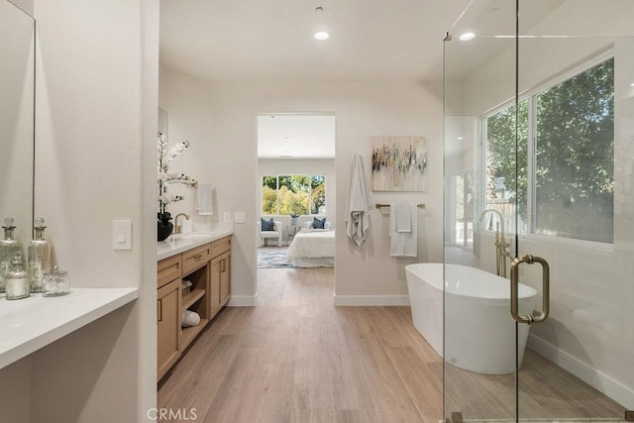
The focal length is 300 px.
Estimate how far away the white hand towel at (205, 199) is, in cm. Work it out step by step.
Edges: (204, 183), (204, 215)
Physical span ≈ 38.2 cm
Span in the image = 215 − 183 = 32 px
Distance = focal length × physical span / span in the image = 300 × 38.2 / 32 = 358.1 cm
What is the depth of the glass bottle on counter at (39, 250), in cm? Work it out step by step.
Edges: (40, 217), (39, 292)
Physical span ≈ 28.4 cm
Span in the image = √((40 − 39)² + (292 − 217)²) = 75 px
Distance = focal length × physical span / span in the image = 300 × 28.4 / 75 = 113.6 cm
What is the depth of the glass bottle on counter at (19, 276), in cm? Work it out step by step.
Edges: (16, 253), (19, 299)
Physical span ≈ 16.5 cm
Span in the image = √((19 − 16)² + (299 − 253)²) = 46 px
Distance = focal length × physical span / span in the image = 300 × 16.5 / 46 = 107.6 cm
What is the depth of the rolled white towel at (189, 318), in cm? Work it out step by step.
Edges: (181, 318), (200, 318)
Physical span ≈ 16.3 cm
Span in the image = 200 − 181 = 19 px
Distance = focal length × physical span / span in the image = 300 × 16.3 / 19 = 257.4 cm
